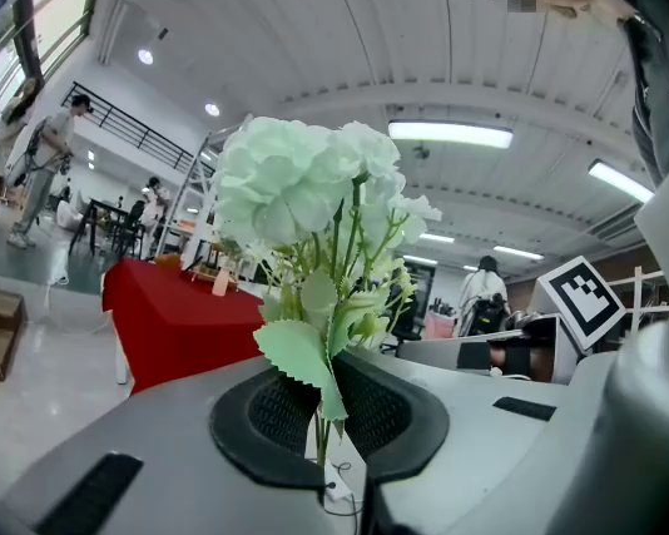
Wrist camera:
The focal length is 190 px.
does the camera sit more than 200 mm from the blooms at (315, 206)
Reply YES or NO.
NO.

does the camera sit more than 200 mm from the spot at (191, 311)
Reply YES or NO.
YES.

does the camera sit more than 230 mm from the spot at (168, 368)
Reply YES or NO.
YES.

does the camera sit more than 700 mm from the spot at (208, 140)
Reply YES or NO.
YES.

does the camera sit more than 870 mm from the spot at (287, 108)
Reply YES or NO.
YES.

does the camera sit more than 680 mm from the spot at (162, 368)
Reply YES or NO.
NO.

